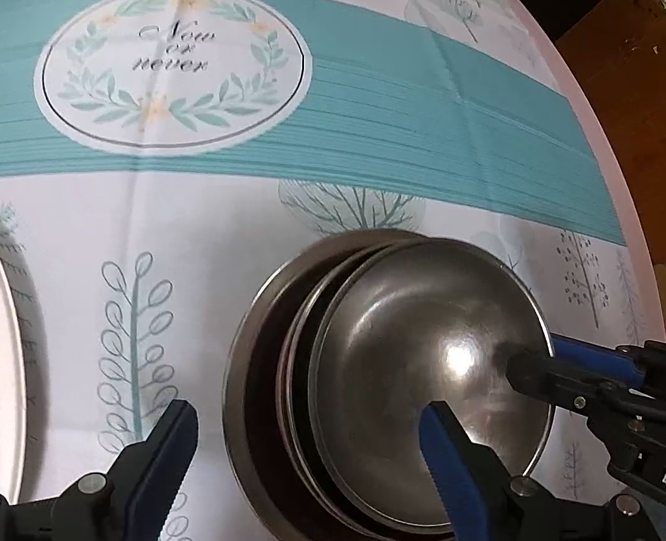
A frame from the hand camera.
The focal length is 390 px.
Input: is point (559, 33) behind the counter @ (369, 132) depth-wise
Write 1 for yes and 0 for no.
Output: 1
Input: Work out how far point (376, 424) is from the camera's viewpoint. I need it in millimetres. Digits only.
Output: 130
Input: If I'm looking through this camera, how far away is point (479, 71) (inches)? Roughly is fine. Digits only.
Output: 14
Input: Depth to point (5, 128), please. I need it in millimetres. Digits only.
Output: 167
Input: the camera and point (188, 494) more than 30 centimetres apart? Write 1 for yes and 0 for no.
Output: 0
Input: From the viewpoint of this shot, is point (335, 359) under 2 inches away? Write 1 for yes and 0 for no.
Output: 0
